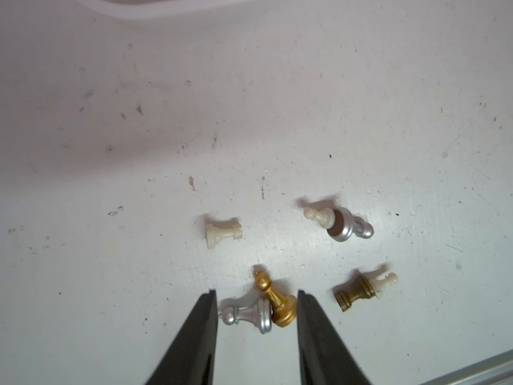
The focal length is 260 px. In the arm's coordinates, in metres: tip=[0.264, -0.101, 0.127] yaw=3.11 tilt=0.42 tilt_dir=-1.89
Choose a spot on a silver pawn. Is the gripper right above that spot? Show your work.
Silver pawn: at (245, 313)
Spot straight below the gripper: (237, 221)
Gap right in the image ≈ 0.006 m
Gap up in the image ≈ -0.071 m
Image right, in the arm's axes = (cos(yaw), sin(yaw)) = (cos(3.11), sin(3.11)) = (-1.000, 0.032)
Image up, in the arm's axes = (-sin(yaw), cos(yaw)) = (-0.032, -1.000)
Move = gap right × image right + gap up × image up = 0.006 × (-1.000, 0.032) + (-0.071) × (-0.032, -1.000) = (-0.004, 0.071) m
Goal = tip + move = (0.264, -0.101) + (-0.004, 0.071) = (0.260, -0.030) m
Distance to move = √((-0.004)² + 0.071²) = 0.071 m
Lined up (within 0.02 m)? 0.071 ≥ 0.02, so no
